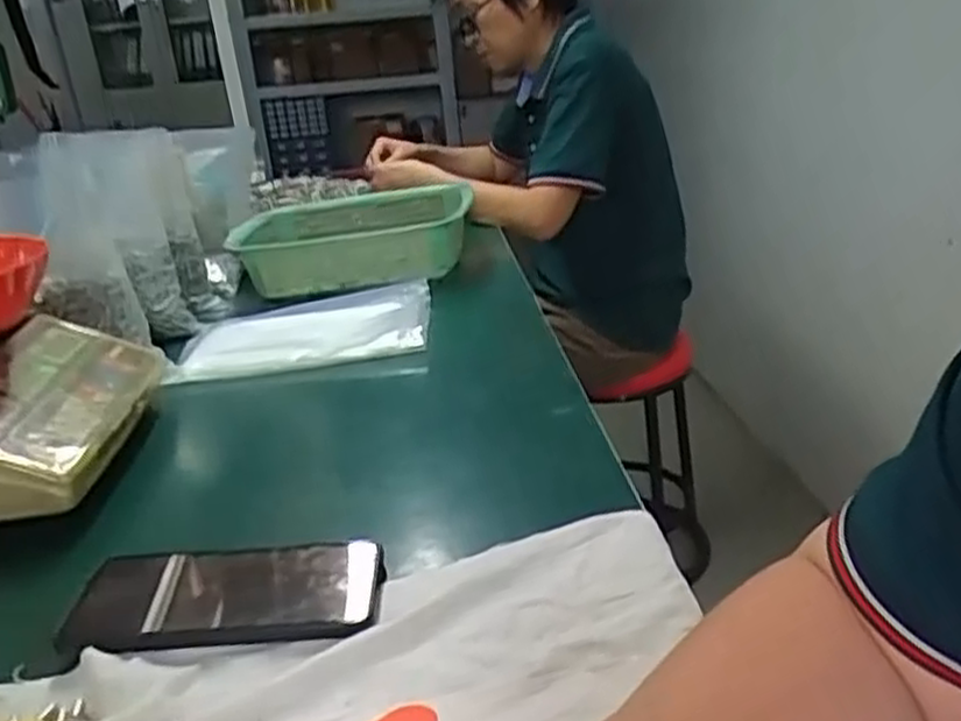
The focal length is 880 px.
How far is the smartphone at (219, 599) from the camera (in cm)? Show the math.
Edge pixels: (74, 607), (381, 586)
True span parallel to the image plane ≈ 17.1 cm
Apparent span = √((381 − 74)² + (607 − 586)²) = 308 px
Distance = focal length × true span ÷ apparent span = 880 × 17.1 ÷ 308 = 48.9 cm
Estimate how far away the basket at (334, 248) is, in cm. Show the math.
Edge pixels: (224, 243), (468, 210)
True span parallel to the image plane ≈ 32.6 cm
Apparent span = √((468 − 224)² + (243 − 210)²) = 246 px
Distance = focal length × true span ÷ apparent span = 880 × 32.6 ÷ 246 = 116.6 cm
